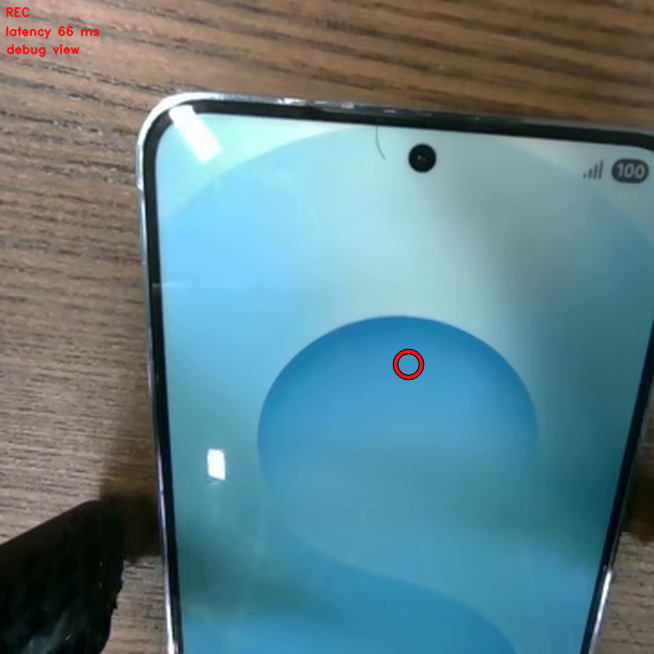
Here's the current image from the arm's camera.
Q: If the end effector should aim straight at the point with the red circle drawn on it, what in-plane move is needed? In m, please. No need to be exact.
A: right by 0.00 m / up by 0.03 m
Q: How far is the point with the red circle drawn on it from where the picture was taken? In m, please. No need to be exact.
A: 0.09 m
